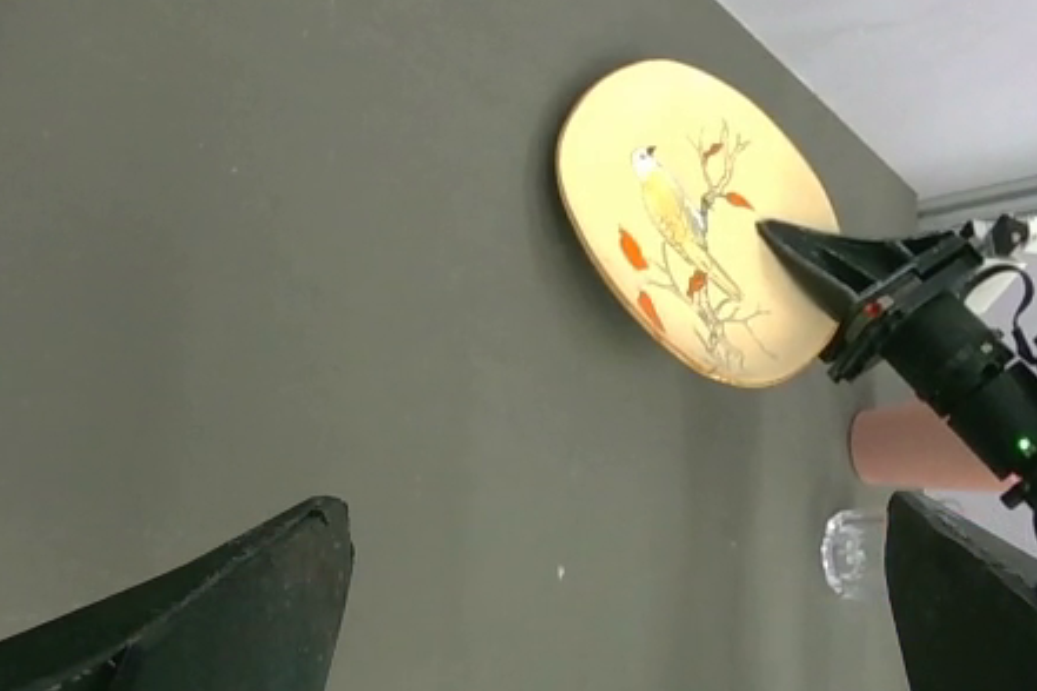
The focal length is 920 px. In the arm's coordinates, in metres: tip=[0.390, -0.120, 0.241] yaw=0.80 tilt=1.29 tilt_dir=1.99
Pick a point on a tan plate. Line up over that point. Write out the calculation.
Tan plate: at (676, 163)
Going straight down, the gripper lands at: (56, 561)
Error right in the image ~ 0.306 m
Error up in the image ~ 0.250 m
Image right, in the arm's axes = (cos(yaw), sin(yaw)) = (cos(0.80), sin(0.80)) = (0.697, 0.717)
Image up, in the arm's axes = (-sin(yaw), cos(yaw)) = (-0.717, 0.697)
Move = error right * image right + error up * image up = 0.306 * (0.697, 0.717) + 0.250 * (-0.717, 0.697) = (0.034, 0.394) m
New position = tip + move = (0.390, -0.120) + (0.034, 0.394) = (0.424, 0.274) m
Distance to move = sqrt(0.034**2 + 0.394**2) = 0.395 m
Lined up to begin with (within 0.02 m)? 0.395 >= 0.02, so no
